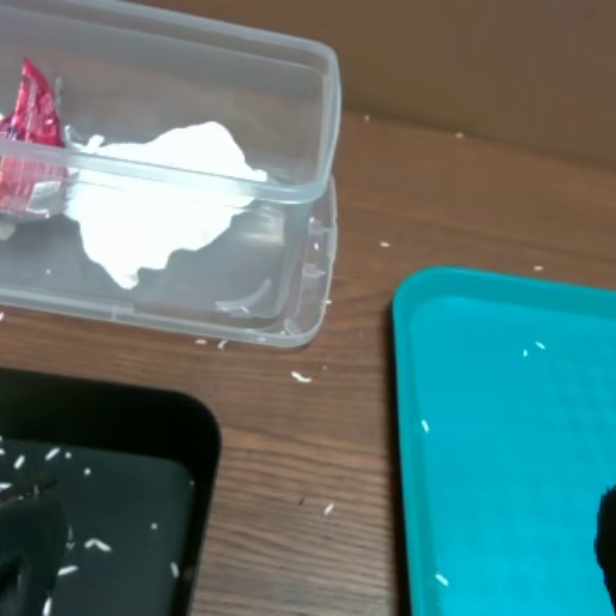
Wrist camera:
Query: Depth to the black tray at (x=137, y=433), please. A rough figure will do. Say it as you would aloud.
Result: two hundred forty-eight millimetres
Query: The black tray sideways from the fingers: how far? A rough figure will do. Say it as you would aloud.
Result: eighty-eight millimetres left
